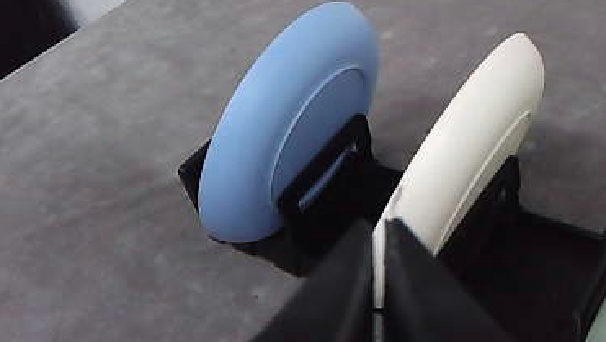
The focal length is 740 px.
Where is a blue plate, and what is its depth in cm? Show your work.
Position in the image: (309, 82)
Opposite edges: (206, 229), (361, 16)
Size in pixels = sqrt((361 - 206)^2 + (229 - 16)^2) = 263 px
True size: about 18.4 cm
Distance = focal length * true size / size in pixels = 740 * 18.4 / 263 = 51.8 cm
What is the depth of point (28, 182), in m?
0.738
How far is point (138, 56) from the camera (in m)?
0.898
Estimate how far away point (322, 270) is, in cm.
10.4
